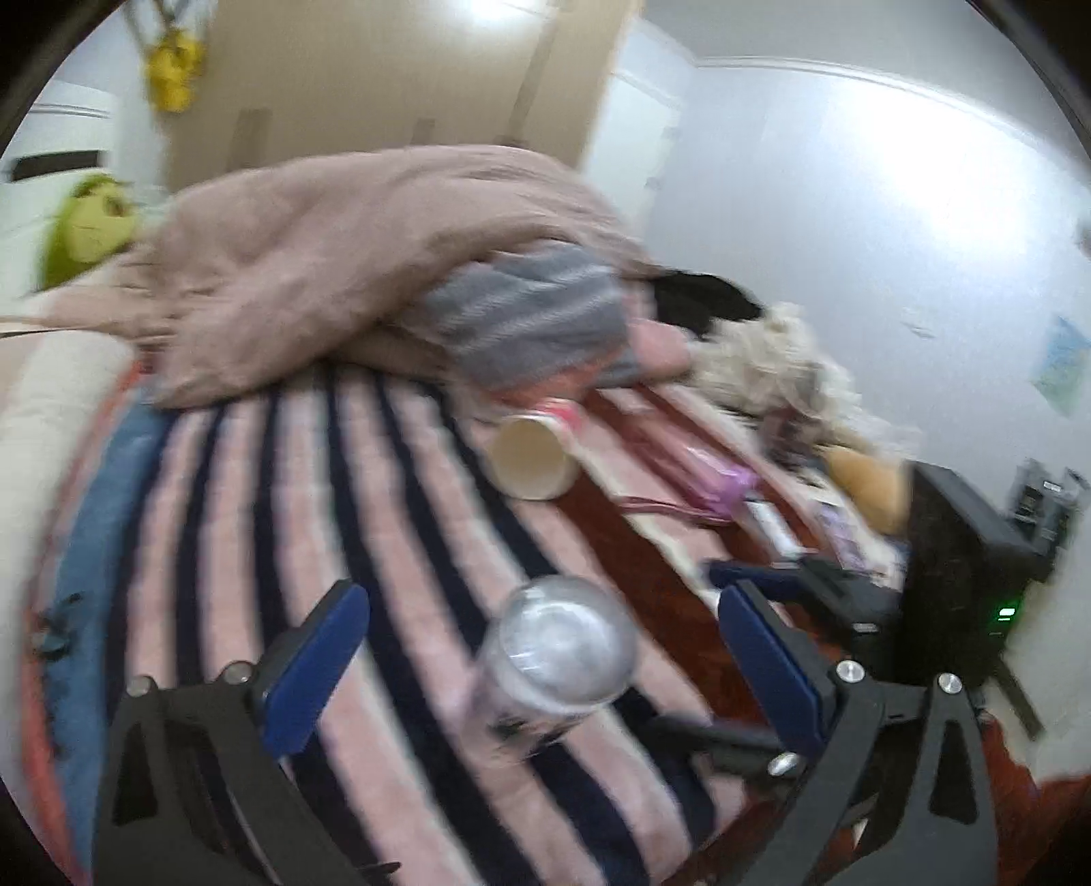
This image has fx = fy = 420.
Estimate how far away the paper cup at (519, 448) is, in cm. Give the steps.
Physical span ≈ 7.7 cm
Endpoints: (490, 446), (574, 452)
Span in the image = √((574 - 490)² + (452 - 446)²) = 84 px
Depth = focal length · physical span / span in the image = 420 · 7.7 / 84 = 38.5 cm
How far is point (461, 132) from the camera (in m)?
1.501
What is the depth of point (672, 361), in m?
0.761
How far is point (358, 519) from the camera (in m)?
0.316
